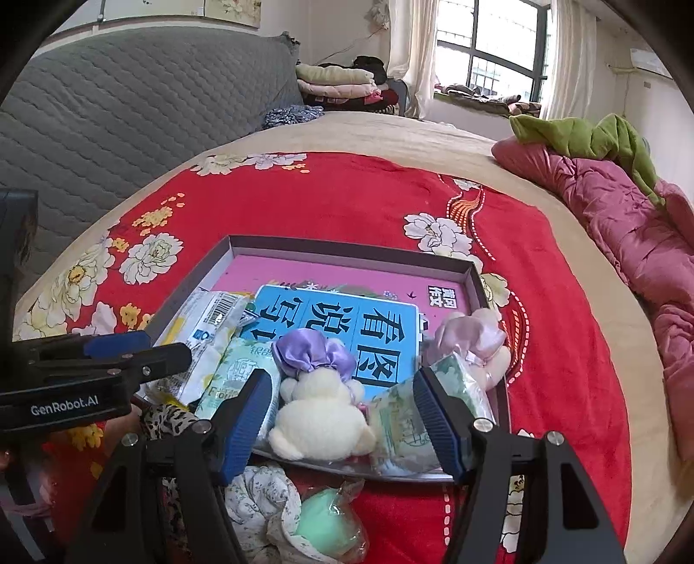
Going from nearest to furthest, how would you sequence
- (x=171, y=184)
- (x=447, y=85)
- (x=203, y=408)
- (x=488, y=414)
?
(x=488, y=414), (x=203, y=408), (x=171, y=184), (x=447, y=85)

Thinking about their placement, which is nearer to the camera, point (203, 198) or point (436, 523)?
point (436, 523)

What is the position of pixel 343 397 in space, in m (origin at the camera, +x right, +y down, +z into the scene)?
(-0.001, 0.059, 0.161)

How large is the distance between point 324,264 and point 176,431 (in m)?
0.24

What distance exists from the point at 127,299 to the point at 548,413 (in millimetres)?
476

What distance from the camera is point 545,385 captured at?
0.20m

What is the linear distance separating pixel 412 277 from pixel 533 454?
9.77 inches

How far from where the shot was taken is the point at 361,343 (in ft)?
0.75

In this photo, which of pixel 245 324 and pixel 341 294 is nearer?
pixel 245 324

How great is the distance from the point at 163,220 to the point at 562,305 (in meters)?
0.63

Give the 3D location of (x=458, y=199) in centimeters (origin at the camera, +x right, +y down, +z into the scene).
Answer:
(20.9, -19.0, 43.0)

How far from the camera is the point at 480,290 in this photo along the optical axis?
0.25 metres

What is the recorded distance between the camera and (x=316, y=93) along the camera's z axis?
131.6 centimetres

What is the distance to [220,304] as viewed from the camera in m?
0.19

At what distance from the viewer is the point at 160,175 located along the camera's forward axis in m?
0.57

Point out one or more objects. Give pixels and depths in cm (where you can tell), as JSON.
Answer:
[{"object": "floral cloth", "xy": [265, 503], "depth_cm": 11.2}, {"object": "pink quilt", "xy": [629, 226]}, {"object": "wrapped green sponge", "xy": [330, 525], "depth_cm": 10.4}, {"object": "green cloth", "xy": [586, 135]}, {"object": "grey quilted headboard", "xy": [130, 117]}, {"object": "pink plush", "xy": [473, 343], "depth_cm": 16.8}]

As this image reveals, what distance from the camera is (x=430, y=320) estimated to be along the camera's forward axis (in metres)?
0.25

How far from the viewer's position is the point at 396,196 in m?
0.43
